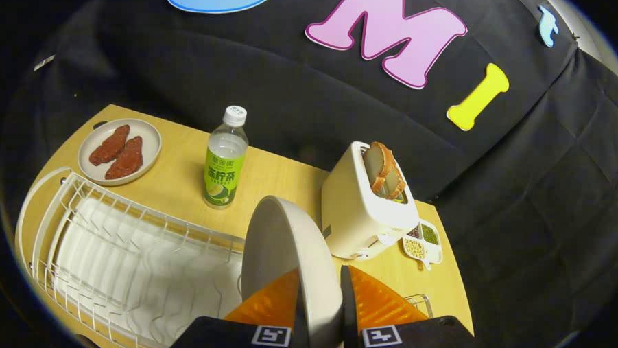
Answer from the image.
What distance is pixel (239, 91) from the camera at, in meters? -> 0.50 m
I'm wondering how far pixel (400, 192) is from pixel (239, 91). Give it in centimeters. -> 45 cm
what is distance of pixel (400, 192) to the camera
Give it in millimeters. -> 382 mm
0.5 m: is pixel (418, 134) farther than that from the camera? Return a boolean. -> true
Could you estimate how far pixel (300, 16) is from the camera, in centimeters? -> 37 cm
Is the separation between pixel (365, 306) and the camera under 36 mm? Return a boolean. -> false
